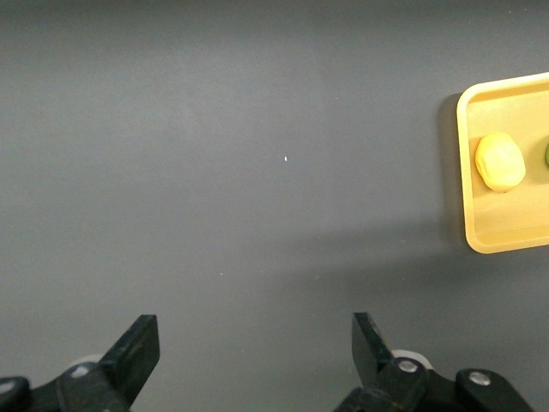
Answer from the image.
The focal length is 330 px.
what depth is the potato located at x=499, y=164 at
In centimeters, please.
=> 47.0 cm.
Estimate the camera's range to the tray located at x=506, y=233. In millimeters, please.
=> 540 mm.
